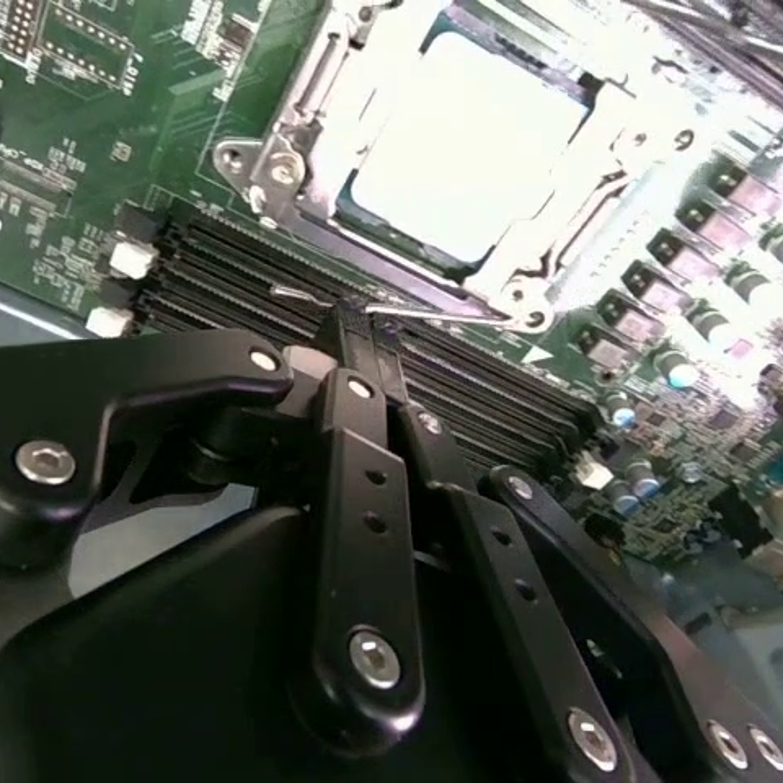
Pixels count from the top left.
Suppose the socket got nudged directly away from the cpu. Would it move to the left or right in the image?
Left.
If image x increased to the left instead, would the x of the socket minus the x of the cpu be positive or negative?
Positive.
